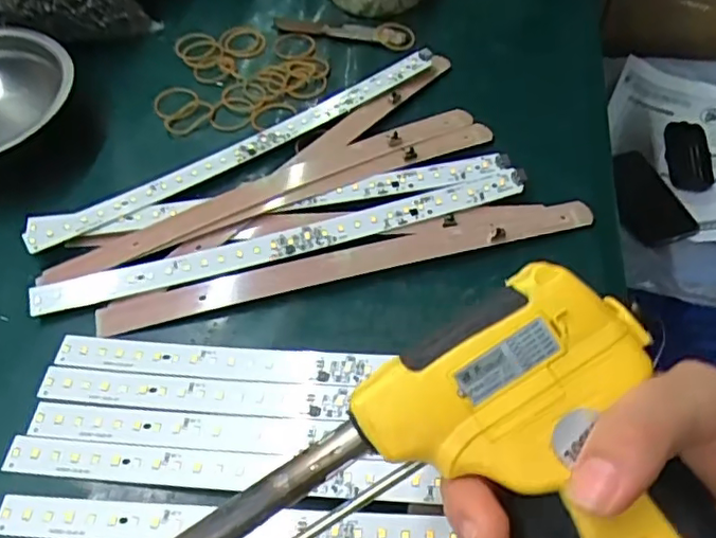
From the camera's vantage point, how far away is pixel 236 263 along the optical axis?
0.36 m

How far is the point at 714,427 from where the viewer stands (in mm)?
179

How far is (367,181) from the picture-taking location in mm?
382

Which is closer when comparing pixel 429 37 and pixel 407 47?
pixel 407 47

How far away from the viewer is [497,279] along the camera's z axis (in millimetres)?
347

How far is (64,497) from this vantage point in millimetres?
285

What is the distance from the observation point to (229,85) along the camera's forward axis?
0.46m

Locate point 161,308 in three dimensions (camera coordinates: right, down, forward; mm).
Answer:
(-107, 22, 341)

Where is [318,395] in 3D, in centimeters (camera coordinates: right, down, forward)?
(-1.9, 6.1, 30.0)

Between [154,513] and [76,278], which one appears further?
[76,278]

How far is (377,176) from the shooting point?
38.4cm

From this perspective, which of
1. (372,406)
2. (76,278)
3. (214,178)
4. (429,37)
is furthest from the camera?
(429,37)

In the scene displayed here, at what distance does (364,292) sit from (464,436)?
161mm

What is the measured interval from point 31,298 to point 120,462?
11.3 cm

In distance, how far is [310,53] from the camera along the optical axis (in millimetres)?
474

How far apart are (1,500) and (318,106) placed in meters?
0.29

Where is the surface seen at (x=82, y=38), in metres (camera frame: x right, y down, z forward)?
(-0.209, -0.174, 0.475)

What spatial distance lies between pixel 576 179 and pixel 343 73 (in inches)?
7.57

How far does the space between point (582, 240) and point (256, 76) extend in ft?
0.86

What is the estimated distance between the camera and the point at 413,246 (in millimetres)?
355

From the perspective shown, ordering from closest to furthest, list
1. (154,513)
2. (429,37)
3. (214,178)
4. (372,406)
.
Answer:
(372,406) → (154,513) → (214,178) → (429,37)

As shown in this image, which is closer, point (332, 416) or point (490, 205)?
point (332, 416)

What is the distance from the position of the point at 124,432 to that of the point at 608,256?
0.27 m
